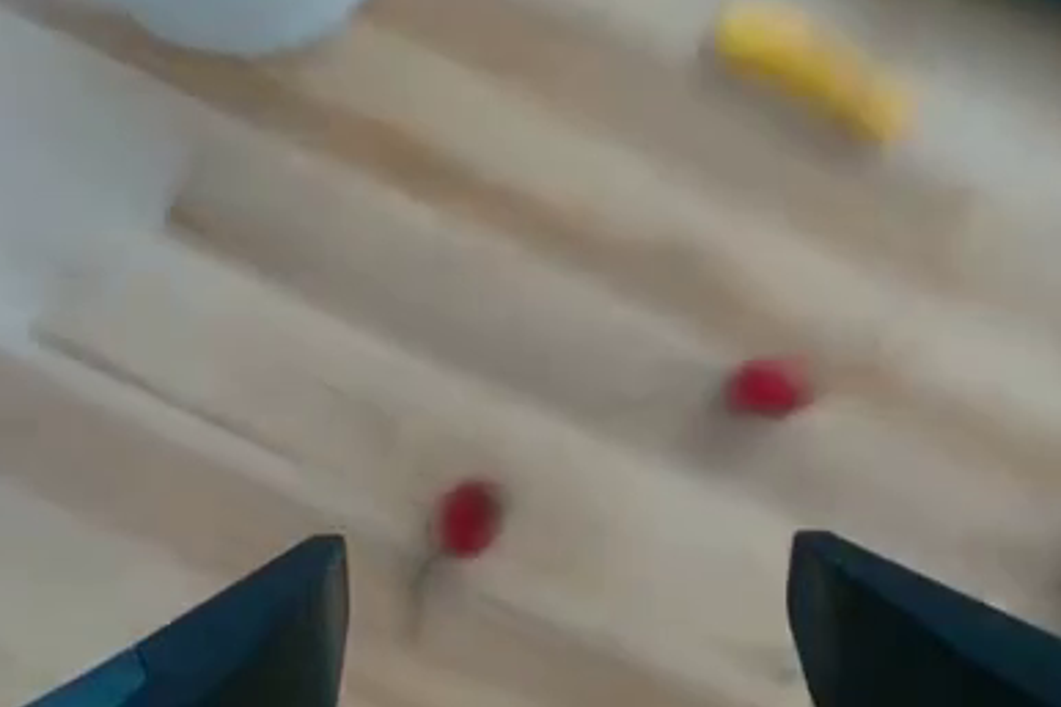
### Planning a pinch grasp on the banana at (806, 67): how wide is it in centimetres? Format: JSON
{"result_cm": 2.3}

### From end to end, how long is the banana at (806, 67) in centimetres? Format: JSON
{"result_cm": 7.2}

